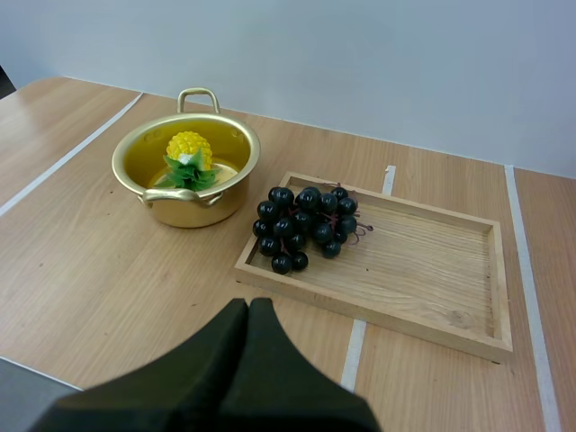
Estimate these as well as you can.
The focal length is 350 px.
The estimated depth of the spot at pixel (233, 247) from the camera is 15.6 inches.
The depth of the spot at pixel (42, 315) is 13.2 inches.
The z-distance from the camera to the yellow pineapple @ (188, 149) is 16.7 inches.
A string stretched from the gold pot @ (186, 170) to the yellow pineapple @ (188, 149) would measure 1.3 inches.
Comparing the spot at pixel (148, 111) and the spot at pixel (544, 256), the smaller distance from the camera belongs to the spot at pixel (544, 256).
Seen from the camera, the gold pot @ (186, 170) lies at a depth of 16.1 inches.
From the viewpoint of this photo, the wooden tray @ (423, 270) is 14.6 inches away.
